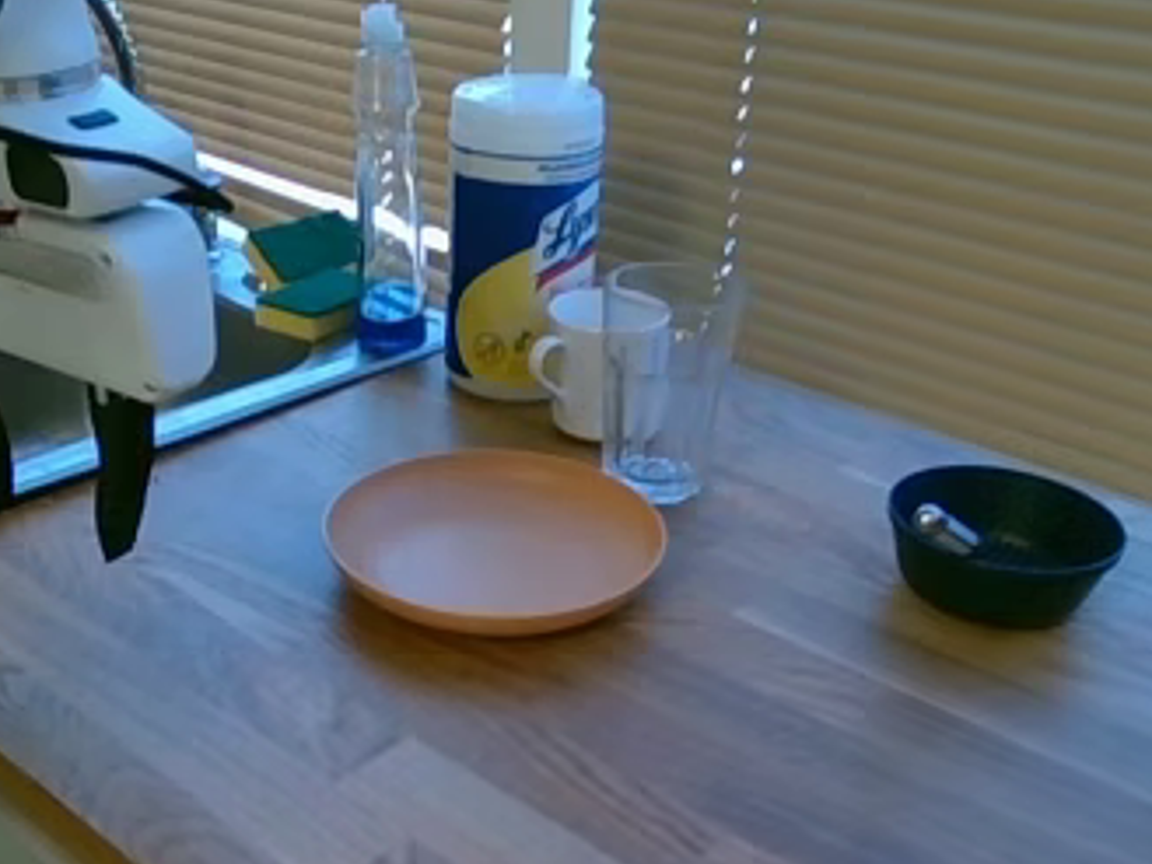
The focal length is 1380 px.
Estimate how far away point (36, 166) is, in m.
0.531
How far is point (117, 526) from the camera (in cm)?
64.3
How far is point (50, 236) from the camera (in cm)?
55.2
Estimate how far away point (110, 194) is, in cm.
52.7
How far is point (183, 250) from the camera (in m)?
0.557
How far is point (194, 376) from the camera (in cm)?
57.8
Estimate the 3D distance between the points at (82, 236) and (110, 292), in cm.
2.6
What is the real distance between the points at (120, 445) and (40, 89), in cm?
15.3
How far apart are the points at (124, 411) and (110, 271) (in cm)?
7.4
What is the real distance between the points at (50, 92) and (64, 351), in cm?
10.6
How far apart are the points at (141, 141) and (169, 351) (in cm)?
8.3
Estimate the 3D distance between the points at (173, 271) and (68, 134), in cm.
6.4
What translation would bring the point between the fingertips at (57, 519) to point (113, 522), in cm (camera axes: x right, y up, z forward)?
3.7, -0.4, -4.1
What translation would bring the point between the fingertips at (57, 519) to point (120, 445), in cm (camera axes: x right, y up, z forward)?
4.5, 2.9, -6.4
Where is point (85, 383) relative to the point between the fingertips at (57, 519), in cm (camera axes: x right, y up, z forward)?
3.2, 5.6, -7.6
